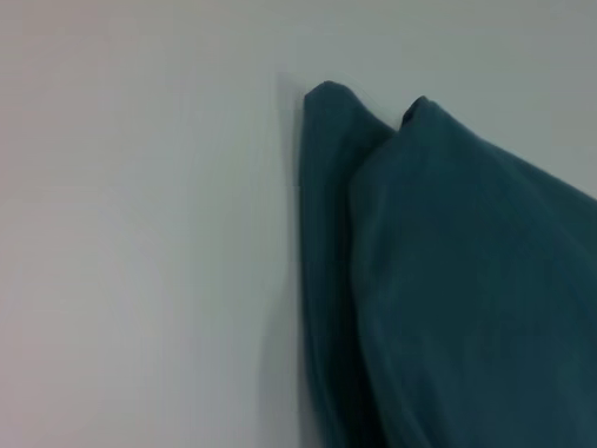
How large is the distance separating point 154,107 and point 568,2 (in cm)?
42.4

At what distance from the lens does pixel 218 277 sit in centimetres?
23.0

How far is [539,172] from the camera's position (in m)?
0.387

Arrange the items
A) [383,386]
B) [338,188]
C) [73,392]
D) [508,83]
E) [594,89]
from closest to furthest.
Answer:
[73,392] → [383,386] → [338,188] → [508,83] → [594,89]

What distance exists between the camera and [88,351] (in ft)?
0.632

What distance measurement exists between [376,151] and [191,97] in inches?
3.45

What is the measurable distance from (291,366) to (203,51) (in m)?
0.130

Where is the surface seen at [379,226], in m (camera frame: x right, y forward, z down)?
(0.032, 0.284, 0.001)

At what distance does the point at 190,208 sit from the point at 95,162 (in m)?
0.033

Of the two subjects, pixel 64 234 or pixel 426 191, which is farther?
pixel 426 191

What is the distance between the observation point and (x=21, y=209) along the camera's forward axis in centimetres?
20.4

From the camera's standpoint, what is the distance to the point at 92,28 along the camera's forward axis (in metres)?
0.256

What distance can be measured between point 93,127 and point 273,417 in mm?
108

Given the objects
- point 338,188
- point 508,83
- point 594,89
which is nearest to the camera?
point 338,188

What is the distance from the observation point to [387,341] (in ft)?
0.823

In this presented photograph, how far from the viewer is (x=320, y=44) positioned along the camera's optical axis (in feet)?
1.094

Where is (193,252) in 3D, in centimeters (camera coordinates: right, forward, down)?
(-3.3, 23.0, 0.9)

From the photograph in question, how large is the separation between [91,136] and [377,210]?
0.378 feet

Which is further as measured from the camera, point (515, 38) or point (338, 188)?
point (515, 38)

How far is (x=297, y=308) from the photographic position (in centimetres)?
24.2

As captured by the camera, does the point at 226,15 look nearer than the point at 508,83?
Yes

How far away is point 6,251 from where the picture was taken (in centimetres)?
19.5

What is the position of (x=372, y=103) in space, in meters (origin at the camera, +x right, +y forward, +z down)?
(0.034, 0.332, -0.056)
